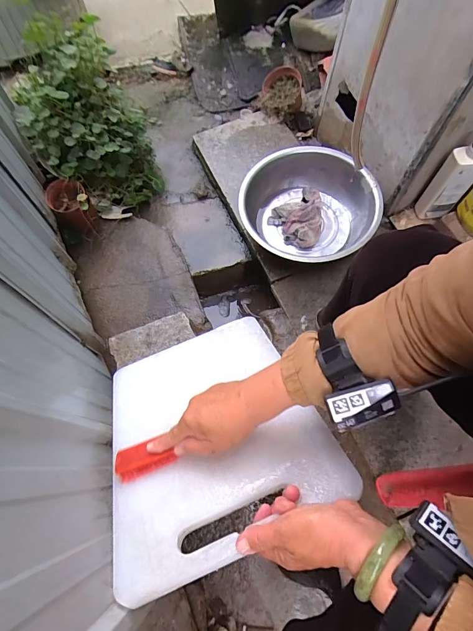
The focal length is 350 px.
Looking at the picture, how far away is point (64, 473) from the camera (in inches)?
15.52

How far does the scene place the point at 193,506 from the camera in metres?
0.414

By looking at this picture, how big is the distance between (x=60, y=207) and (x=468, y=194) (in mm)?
1002

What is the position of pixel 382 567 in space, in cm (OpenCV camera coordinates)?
(12.7, 21.9, 30.3)

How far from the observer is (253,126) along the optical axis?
1.101 metres

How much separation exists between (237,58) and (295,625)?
59.51 inches

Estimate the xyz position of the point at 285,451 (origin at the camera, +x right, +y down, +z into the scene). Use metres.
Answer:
(0.063, 0.174, 0.445)

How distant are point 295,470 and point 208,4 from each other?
1703 mm

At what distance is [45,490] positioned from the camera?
342mm

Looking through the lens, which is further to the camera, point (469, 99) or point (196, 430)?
point (469, 99)

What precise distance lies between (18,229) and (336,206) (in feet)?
2.540

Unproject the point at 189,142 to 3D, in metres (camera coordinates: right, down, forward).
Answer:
(-0.154, -0.569, 1.142)

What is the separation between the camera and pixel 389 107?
2.723ft

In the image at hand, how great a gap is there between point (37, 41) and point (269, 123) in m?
0.637

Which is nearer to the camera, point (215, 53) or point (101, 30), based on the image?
point (215, 53)

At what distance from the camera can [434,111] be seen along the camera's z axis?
0.737m

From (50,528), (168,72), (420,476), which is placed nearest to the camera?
(50,528)

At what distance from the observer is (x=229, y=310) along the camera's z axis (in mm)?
1061

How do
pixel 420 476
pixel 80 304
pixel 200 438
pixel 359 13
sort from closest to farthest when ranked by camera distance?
pixel 200 438 → pixel 420 476 → pixel 80 304 → pixel 359 13

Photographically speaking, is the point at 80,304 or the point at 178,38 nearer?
the point at 80,304

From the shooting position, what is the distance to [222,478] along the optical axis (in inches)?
16.89

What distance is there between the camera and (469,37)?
24.67 inches

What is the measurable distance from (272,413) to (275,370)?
0.162 ft
